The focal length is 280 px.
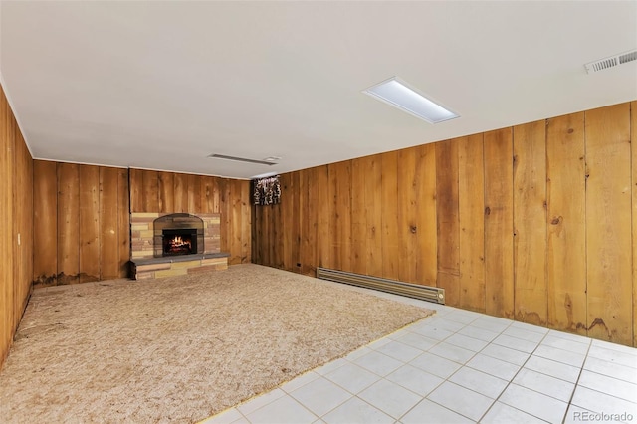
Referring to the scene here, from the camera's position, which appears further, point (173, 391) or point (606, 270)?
point (606, 270)

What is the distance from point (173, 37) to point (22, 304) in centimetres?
412

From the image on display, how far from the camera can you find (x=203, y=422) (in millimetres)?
1700

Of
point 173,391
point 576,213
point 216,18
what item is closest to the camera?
point 216,18

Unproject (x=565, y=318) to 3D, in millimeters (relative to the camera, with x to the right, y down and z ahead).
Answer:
(2634, 1129, 3014)

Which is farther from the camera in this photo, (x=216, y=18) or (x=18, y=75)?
(x=18, y=75)

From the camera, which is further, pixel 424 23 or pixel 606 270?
pixel 606 270

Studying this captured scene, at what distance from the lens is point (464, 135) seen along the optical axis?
3803 mm

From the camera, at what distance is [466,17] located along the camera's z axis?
4.91 feet

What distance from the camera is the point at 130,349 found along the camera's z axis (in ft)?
8.63

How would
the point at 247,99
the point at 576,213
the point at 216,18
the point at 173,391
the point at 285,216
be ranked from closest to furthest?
the point at 216,18 → the point at 173,391 → the point at 247,99 → the point at 576,213 → the point at 285,216

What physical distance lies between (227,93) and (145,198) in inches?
190

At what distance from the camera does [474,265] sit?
12.2ft

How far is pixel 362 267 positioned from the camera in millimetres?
5141

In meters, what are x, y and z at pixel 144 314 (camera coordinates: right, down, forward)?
(-2.21, 1.30, 3.61)

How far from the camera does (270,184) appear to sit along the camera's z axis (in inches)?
281

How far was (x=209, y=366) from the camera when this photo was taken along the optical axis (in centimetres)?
232

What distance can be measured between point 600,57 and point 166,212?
7.06 meters

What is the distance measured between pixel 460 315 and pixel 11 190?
5.08 metres

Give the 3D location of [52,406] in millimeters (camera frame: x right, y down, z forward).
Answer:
(-1733, 1266, 1842)

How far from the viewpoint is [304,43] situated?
5.57 feet

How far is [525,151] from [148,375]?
436 cm

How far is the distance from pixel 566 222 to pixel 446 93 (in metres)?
2.01
